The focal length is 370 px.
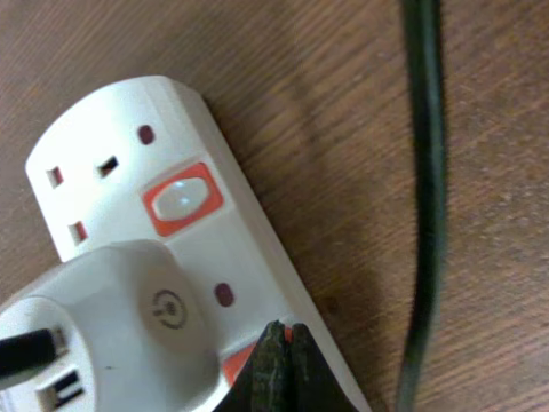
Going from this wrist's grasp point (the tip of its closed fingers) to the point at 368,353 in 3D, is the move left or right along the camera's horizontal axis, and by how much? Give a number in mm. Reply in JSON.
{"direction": "right", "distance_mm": 26}

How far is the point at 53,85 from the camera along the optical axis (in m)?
0.180

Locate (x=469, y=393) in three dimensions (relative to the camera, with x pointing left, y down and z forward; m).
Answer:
(-0.056, 0.053, 0.103)

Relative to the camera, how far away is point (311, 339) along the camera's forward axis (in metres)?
0.082

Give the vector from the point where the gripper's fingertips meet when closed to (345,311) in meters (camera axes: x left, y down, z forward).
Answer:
(-0.019, -0.001, 0.023)

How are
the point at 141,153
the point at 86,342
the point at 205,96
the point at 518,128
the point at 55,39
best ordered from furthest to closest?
the point at 55,39, the point at 205,96, the point at 141,153, the point at 518,128, the point at 86,342

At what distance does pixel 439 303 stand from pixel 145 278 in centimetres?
8.2

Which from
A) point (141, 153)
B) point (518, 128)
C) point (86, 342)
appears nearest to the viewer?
point (86, 342)

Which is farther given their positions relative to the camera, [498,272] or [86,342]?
[498,272]

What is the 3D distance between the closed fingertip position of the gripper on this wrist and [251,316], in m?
0.014

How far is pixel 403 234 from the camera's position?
11.1 centimetres

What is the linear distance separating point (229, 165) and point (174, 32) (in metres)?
0.069

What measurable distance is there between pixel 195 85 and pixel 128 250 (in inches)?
3.03

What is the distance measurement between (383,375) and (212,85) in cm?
11.8

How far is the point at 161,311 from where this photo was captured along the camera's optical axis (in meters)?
0.090

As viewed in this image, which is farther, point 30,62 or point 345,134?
point 30,62

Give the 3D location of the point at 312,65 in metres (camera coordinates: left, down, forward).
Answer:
(-0.013, -0.048, 0.125)

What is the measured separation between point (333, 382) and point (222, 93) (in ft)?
0.360

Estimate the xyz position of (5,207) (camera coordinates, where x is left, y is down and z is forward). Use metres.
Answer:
(0.136, 0.001, 0.193)

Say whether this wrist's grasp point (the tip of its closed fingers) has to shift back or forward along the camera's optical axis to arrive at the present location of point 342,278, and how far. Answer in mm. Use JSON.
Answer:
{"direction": "forward", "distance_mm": 24}

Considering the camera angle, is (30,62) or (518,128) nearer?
(518,128)

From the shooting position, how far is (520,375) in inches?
3.84

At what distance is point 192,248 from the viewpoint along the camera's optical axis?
0.109 metres

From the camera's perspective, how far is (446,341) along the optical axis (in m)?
0.106

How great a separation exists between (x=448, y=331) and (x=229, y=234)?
7.0 centimetres

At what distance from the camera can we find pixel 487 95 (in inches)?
4.06

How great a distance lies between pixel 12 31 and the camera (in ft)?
0.636
